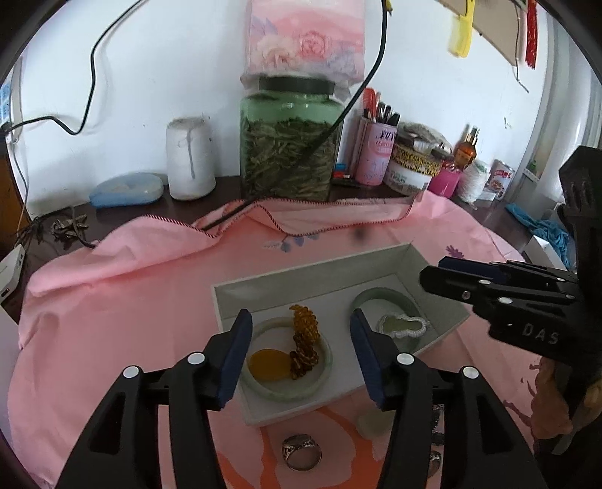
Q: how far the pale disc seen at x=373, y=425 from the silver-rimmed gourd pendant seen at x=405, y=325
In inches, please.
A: 3
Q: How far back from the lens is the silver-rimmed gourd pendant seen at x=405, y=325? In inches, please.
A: 7
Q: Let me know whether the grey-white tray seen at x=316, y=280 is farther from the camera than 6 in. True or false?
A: True.
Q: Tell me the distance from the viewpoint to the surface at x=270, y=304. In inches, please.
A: 7
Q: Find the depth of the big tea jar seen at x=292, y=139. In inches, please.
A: 9
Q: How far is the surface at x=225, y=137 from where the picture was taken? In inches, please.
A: 12
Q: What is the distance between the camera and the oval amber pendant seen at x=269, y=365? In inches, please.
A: 6
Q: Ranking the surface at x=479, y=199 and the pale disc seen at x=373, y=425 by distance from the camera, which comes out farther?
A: surface at x=479, y=199
